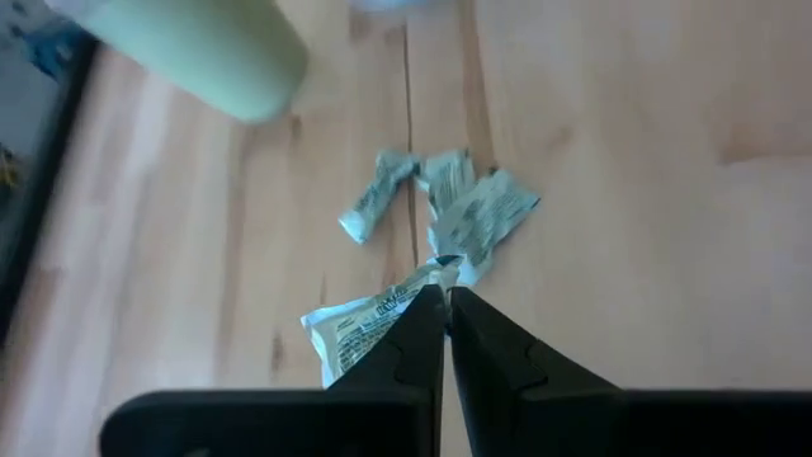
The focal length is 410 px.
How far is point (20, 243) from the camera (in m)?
0.35
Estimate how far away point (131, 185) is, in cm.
32.7
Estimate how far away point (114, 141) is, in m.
0.36
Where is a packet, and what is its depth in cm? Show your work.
Position in the image: (396, 164)
Endpoints: (347, 234), (403, 152)
Size in the image = √((403 - 347)² + (234 - 152)²) = 99 px
Actual size ≈ 5.3 cm
Depth = focal length × actual size / size in the image = 410 × 5.3 / 99 = 21.9 cm
